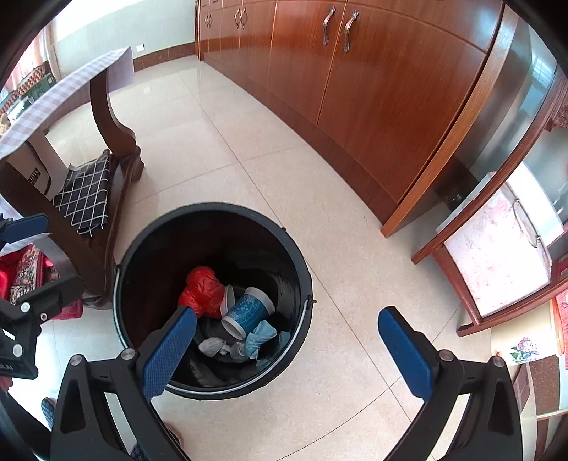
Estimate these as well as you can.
How far into the scene is the spot at pixel 310,390, counting from the camera? [cm] Leave out the unit.
37.9
How far from the spot at pixel 320,128 is the spot at pixel 310,390? [cm] Leave out the unit.
74.9
Say which is more distant from the camera: the spot at pixel 204,134 or the spot at pixel 407,190.
spot at pixel 204,134
Estimate depth: the spot at pixel 320,128. [cm] Leave out the unit.
65.2
is the spot at pixel 373,198 further away than 100 cm from cam
True or false?
False
Estimate how far the spot at pixel 373,198 lies from the spot at pixel 204,134 in the physical scene. [cm] Leave out the unit.
67.9
